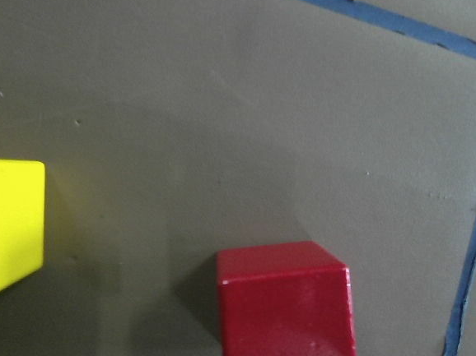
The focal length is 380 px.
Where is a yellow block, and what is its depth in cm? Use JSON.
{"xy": [16, 224], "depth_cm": 15.1}
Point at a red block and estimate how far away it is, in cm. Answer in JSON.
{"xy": [287, 298], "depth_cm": 14.2}
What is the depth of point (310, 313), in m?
0.14
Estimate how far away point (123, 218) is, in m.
0.18
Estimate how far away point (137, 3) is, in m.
0.19
